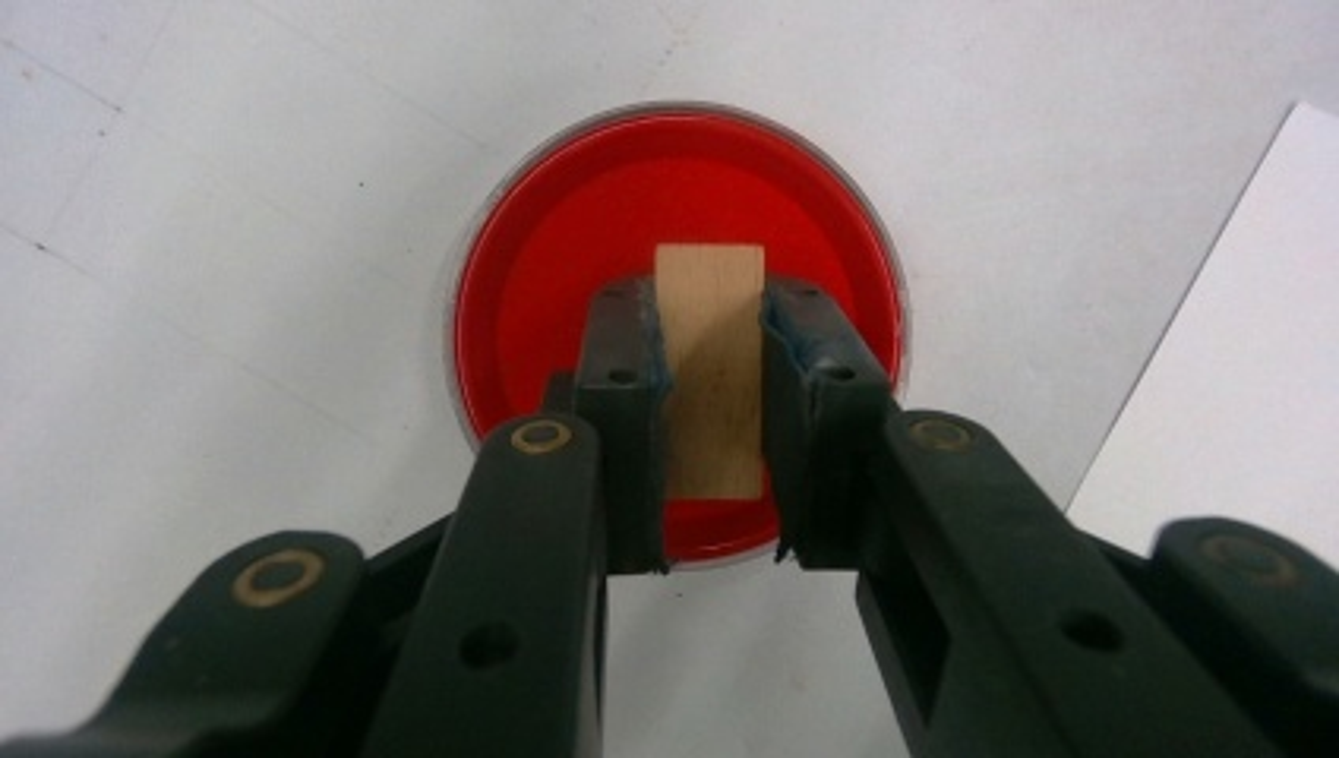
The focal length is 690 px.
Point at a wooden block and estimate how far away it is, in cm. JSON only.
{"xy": [708, 276], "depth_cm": 10.0}
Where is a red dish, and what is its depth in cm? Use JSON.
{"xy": [680, 172], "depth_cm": 11.7}
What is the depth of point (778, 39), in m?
0.13
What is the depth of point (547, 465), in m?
0.07
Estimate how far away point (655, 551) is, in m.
0.09
